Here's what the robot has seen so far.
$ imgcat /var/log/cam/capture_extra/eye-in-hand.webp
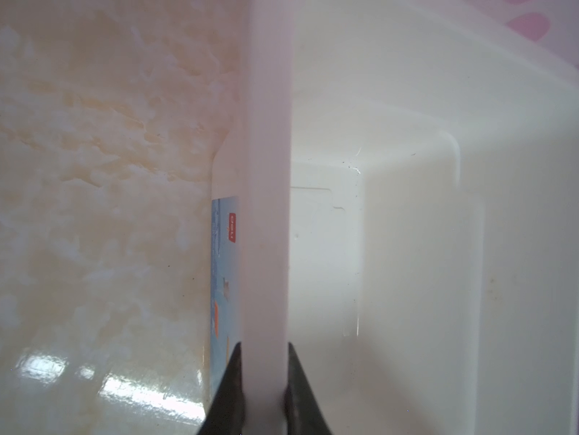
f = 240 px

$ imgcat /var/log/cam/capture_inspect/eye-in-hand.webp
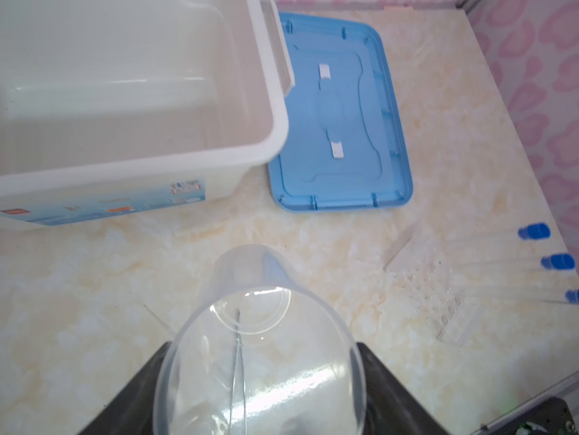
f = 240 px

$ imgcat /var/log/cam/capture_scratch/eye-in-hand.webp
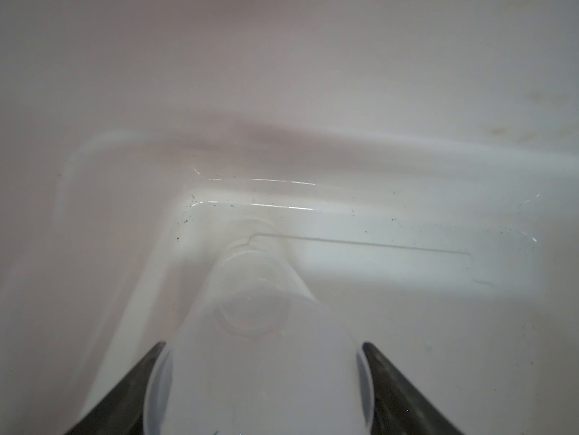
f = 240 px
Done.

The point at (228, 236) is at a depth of 7 in.
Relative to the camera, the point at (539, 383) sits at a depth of 8 in.
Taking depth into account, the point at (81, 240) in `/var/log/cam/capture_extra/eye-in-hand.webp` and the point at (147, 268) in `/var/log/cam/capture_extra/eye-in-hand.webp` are 2 in apart.
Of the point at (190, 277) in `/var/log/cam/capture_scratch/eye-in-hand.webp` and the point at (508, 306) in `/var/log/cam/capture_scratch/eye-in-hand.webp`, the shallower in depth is the point at (190, 277) in `/var/log/cam/capture_scratch/eye-in-hand.webp`.
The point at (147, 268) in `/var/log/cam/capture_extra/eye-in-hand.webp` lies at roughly 8 in from the camera.
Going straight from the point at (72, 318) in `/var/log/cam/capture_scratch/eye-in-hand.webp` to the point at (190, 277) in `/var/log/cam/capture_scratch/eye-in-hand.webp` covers 3 in.
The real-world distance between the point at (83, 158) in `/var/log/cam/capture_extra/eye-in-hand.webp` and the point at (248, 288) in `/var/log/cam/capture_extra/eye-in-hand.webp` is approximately 8 in.
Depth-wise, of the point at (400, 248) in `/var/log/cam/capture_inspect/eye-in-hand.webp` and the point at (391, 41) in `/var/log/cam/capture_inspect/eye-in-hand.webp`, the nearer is the point at (400, 248) in `/var/log/cam/capture_inspect/eye-in-hand.webp`.
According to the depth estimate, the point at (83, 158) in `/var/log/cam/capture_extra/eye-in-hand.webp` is 7 in from the camera.
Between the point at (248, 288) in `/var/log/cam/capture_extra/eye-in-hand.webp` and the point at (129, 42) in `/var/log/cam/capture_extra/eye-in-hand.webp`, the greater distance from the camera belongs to the point at (129, 42) in `/var/log/cam/capture_extra/eye-in-hand.webp`.
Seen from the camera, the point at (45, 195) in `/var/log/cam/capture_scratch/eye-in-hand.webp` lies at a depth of 6 in.
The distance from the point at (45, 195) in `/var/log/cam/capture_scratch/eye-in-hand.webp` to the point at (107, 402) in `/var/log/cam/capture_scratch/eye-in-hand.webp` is 7 in.
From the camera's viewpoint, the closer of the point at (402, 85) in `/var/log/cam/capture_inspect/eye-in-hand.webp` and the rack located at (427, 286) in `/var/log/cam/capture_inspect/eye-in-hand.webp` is the rack located at (427, 286) in `/var/log/cam/capture_inspect/eye-in-hand.webp`.
